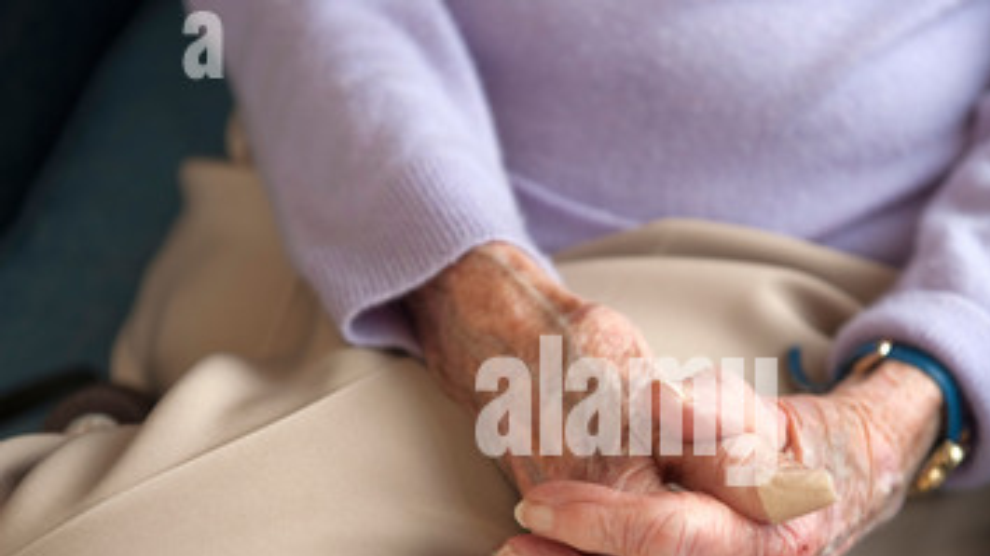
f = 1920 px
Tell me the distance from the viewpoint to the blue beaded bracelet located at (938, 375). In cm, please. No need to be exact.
Approx. 75 cm.
